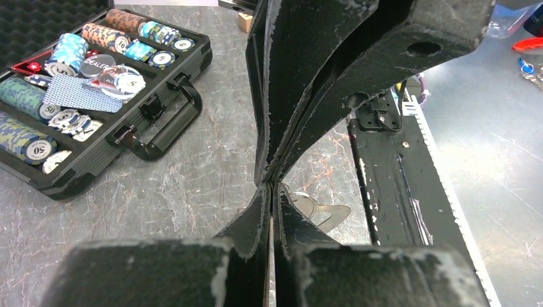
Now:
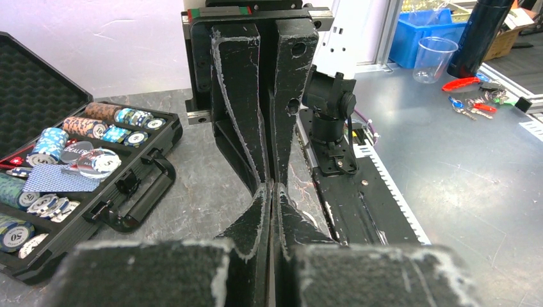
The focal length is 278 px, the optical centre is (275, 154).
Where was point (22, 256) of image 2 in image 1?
[46, 170]
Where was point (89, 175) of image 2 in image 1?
[111, 94]
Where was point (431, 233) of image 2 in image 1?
[468, 209]
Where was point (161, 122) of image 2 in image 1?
[189, 43]
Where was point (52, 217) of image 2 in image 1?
[74, 134]
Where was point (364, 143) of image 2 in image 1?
[411, 100]
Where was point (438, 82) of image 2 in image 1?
[510, 38]
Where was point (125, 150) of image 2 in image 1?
[149, 71]
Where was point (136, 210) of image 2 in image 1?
[159, 139]
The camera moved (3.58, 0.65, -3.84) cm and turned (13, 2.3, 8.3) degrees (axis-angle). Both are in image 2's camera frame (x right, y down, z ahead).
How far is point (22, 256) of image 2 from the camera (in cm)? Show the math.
Same point in image 1: (46, 170)
Lens distortion: small
Corrected for the turn = (46, 170) rotated by (-13, -2.3, -8.3) degrees = (23, 275)
Shift in y = 275 - 256 = 19 px
Pixels from centre = 275 - 154 = 121 px
Depth = (focal length · move down - pixels from centre · move ahead) / shift = (278 · 0.65 - 121 · (-3.84)) / 19 = (180.7 - (-464.64)) / 19 = 645.34 / 19 = 34.0 cm
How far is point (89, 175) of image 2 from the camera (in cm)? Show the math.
Same point in image 1: (111, 94)
Lens distortion: small
Corrected for the turn = (111, 94) rotated by (-13, -2.3, -8.3) degrees = (95, 182)
Shift in y = 182 - 175 = 7 px, too small to triangulate
Depth by eye ≈ 41.8 cm
